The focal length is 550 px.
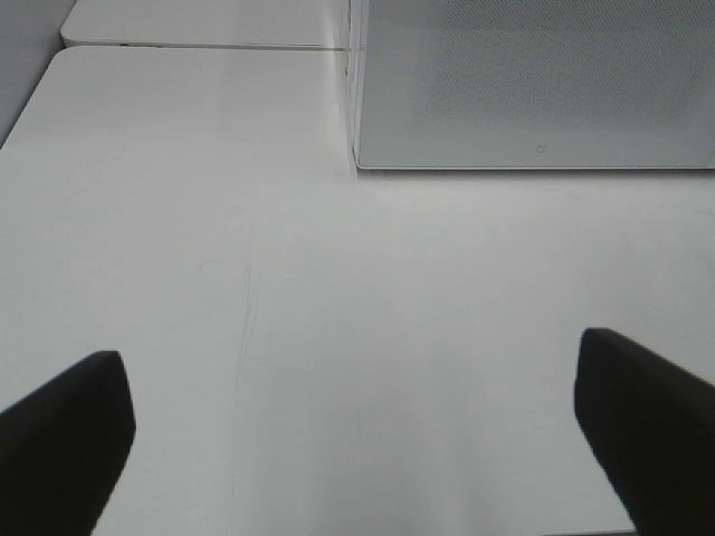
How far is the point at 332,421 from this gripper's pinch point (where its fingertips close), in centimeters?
27.4

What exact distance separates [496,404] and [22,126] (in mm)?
534

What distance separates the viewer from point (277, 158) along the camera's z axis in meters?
0.561

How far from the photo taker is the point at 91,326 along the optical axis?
42.0 cm

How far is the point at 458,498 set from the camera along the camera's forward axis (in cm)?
34.9

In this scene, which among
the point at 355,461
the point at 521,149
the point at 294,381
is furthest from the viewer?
the point at 521,149

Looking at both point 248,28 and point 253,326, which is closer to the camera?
point 253,326

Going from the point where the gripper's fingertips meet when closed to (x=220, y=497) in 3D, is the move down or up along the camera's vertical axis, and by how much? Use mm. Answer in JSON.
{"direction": "down", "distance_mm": 125}

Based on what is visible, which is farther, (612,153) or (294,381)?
(612,153)

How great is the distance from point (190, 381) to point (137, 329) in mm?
63

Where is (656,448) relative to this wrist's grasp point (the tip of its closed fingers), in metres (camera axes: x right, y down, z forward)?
(0.051, 0.003, -0.026)

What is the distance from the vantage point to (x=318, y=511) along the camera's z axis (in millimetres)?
340

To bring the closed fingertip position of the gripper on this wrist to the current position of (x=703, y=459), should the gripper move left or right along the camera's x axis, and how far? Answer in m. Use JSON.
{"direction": "right", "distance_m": 0.052}

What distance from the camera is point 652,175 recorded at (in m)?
0.568

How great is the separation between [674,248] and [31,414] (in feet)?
1.753

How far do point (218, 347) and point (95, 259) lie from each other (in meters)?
0.140

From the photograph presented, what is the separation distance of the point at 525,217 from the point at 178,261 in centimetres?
31.6

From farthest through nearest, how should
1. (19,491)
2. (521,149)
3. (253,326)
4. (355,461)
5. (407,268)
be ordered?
(521,149) → (407,268) → (253,326) → (355,461) → (19,491)

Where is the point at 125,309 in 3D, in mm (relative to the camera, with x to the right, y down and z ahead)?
(-179, 51, 431)

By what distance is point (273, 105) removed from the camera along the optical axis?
2.039 feet

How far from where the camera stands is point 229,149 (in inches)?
22.33

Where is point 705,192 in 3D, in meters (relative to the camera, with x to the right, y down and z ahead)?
(0.349, -0.051, 0.554)

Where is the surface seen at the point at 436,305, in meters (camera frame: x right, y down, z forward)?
(0.066, 0.050, 0.448)

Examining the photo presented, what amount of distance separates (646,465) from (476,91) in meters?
0.413

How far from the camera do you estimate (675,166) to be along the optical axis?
55.5cm

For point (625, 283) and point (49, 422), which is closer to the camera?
point (49, 422)

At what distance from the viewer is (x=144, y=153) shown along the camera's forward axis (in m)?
0.556
